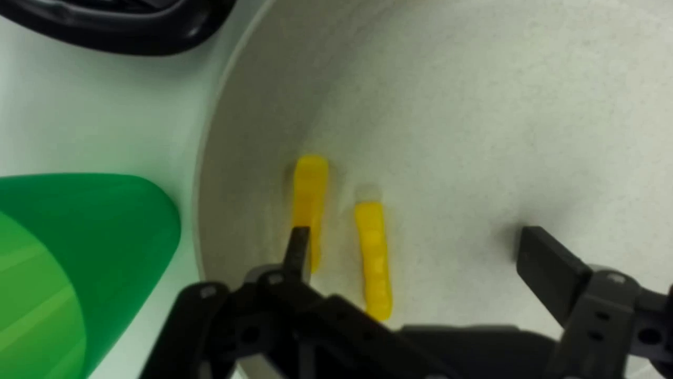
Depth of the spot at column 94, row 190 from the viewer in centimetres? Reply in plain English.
Maybe 14.0 centimeters.
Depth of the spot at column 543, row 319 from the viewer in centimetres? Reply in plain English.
Maybe 17.1 centimeters.
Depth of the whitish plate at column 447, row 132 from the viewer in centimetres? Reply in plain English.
Maybe 15.5 centimeters.
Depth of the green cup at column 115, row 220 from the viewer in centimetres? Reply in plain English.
Maybe 13.6 centimeters.
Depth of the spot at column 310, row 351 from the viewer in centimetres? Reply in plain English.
Maybe 9.6 centimeters.
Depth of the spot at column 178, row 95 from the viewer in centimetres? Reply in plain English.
Maybe 16.8 centimeters.
